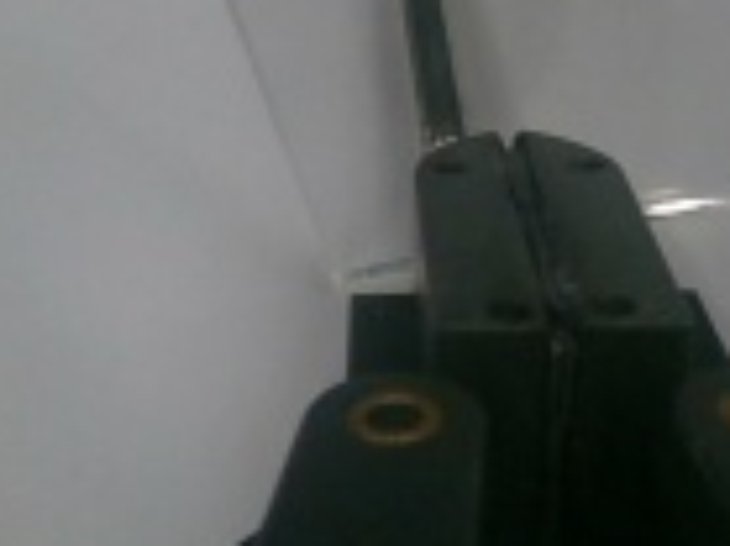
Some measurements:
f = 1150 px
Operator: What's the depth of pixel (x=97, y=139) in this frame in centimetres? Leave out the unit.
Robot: 18.2
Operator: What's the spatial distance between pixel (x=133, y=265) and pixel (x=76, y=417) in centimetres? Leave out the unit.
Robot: 2.4
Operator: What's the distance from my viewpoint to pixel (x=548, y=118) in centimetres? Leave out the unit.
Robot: 17.2
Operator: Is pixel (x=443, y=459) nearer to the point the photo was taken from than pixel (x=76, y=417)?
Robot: yep
